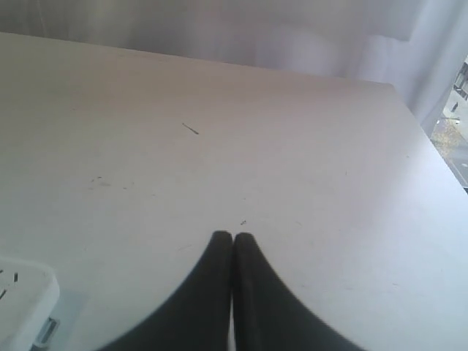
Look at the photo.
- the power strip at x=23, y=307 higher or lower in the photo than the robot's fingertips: Lower
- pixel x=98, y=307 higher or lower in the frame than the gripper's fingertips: Lower
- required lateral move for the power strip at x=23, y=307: Left
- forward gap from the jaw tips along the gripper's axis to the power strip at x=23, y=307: 3.4 in
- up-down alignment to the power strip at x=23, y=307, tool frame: 3.8 in down
